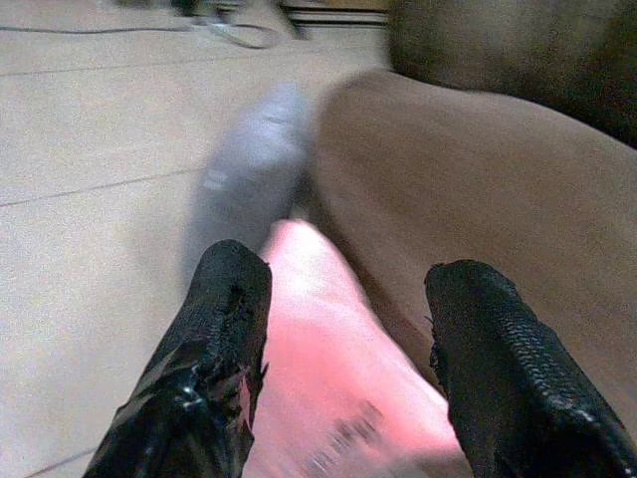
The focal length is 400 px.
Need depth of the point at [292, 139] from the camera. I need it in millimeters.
540 mm
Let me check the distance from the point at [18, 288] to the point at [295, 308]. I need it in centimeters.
62 cm
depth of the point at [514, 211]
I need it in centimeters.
43 cm
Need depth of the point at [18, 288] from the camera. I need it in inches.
29 in
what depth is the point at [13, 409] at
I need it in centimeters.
60 cm
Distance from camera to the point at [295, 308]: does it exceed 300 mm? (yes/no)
yes
